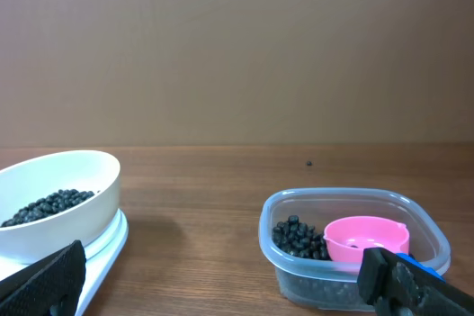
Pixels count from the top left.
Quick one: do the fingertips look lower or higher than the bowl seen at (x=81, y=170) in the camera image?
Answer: Lower.
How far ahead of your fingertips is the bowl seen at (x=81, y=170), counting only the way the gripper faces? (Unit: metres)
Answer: 0.283 metres.
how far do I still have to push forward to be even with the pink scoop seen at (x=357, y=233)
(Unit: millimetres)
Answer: 168 millimetres.
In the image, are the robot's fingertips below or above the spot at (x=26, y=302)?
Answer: Above.
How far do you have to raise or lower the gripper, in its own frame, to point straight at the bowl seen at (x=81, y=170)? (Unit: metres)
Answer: 0.118 metres down.
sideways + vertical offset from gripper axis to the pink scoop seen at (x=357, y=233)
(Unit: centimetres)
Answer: 13.3 centimetres right and 12.9 centimetres down.
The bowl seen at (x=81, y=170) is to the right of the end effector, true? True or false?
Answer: False.
